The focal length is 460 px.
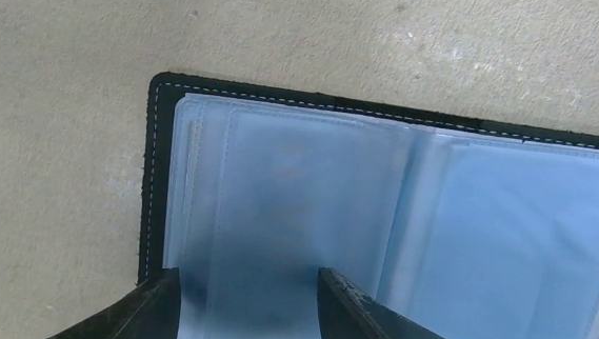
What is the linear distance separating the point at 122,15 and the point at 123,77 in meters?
0.02

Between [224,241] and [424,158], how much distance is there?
0.222 feet

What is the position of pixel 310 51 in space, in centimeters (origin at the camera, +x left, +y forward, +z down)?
(-0.3, 14.3, -3.6)

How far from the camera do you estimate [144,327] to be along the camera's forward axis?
90 millimetres

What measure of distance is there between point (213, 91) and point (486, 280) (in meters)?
0.10

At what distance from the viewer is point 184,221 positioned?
0.15 metres

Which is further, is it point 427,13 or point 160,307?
point 427,13

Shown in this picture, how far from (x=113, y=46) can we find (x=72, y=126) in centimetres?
3.2

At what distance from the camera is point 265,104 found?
0.468 ft

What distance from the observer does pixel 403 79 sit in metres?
0.14

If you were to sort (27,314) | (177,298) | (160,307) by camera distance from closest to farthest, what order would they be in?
(160,307) → (177,298) → (27,314)

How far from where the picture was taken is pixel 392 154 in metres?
0.14

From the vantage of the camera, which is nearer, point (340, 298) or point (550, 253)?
point (340, 298)

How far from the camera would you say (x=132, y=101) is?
0.15 m

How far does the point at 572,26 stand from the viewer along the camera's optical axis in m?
0.14

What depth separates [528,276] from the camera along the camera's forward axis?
145 millimetres

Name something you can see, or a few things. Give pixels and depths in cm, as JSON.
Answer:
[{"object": "credit cards", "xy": [536, 240], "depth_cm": 14.3}]

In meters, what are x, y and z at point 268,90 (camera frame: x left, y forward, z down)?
(0.010, 0.145, -0.025)
